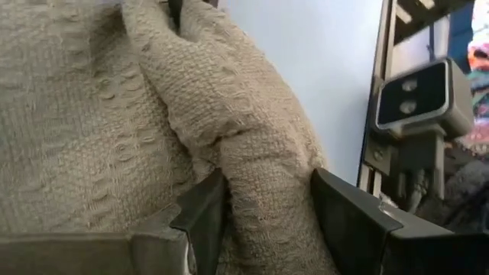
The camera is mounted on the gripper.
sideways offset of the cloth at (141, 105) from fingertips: Left by 0.055 meters
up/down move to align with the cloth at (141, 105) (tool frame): Up by 0.033 meters
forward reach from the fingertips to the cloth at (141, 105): 0.007 meters
